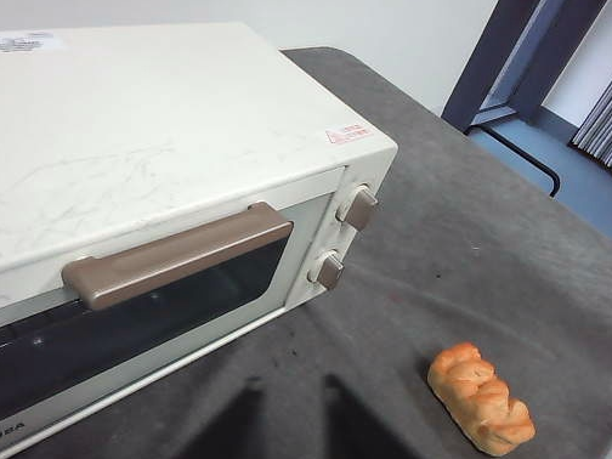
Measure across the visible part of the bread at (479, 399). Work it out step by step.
Physical span ≈ 5.7 cm
Edges: (455, 421), (502, 381)
Span in pixels = √((502 − 455)² + (421 − 381)²) = 62 px
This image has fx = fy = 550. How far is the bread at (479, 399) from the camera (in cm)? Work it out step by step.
Depth = focal length × physical span ÷ span in pixels = 550 × 5.7 ÷ 62 = 50.6 cm
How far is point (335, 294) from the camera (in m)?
0.599
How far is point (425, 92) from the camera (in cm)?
156.3
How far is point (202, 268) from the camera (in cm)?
30.2
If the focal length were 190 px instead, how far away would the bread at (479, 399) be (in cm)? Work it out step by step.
Depth = focal length × physical span ÷ span in pixels = 190 × 5.7 ÷ 62 = 17.5 cm
